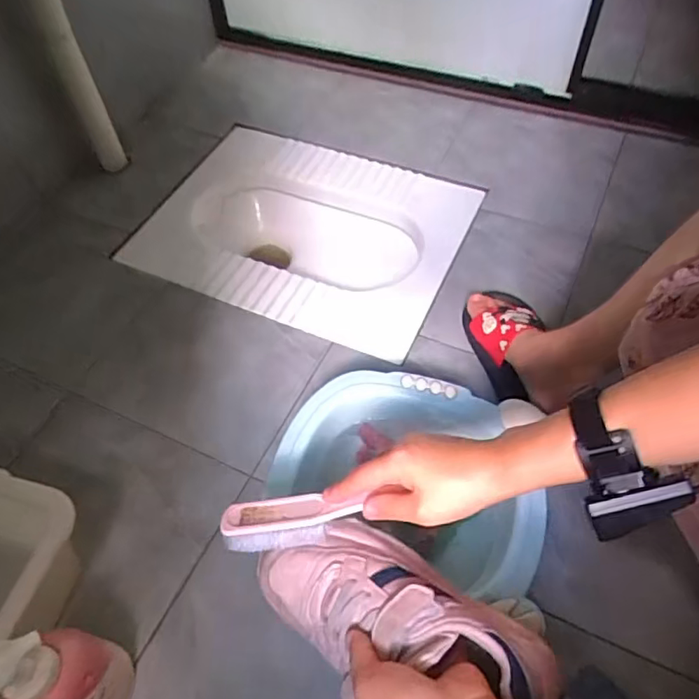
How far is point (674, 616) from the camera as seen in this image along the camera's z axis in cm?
60.1

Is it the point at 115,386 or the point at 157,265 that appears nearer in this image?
the point at 115,386

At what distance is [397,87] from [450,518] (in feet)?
3.35

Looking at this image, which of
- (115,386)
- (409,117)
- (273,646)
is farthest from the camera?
(409,117)

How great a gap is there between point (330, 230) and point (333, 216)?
0.03 meters

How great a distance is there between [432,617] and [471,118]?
95.8 centimetres

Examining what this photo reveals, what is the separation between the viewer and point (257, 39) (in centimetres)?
132.0

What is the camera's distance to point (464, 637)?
1.245 feet

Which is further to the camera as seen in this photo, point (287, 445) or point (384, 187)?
point (384, 187)

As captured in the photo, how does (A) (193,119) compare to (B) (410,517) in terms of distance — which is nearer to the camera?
(B) (410,517)

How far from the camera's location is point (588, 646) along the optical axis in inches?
23.34

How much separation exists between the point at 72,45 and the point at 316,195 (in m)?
0.49

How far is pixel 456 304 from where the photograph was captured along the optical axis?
87.3 centimetres

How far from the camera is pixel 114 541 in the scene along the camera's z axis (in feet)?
2.15

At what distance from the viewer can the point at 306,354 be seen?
85.5cm

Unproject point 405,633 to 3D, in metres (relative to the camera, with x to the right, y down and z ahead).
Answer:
(0.038, 0.192, 0.379)

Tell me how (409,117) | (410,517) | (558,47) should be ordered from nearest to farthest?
1. (410,517)
2. (558,47)
3. (409,117)

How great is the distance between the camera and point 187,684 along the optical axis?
0.59 meters

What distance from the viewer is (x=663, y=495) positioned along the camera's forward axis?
1.243 feet

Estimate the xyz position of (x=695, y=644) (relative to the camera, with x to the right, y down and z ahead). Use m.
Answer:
(0.364, 0.310, 0.589)

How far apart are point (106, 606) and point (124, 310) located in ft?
1.39

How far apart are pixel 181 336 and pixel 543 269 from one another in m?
0.57

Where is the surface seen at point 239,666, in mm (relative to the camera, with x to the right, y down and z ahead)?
(-118, 338, 597)
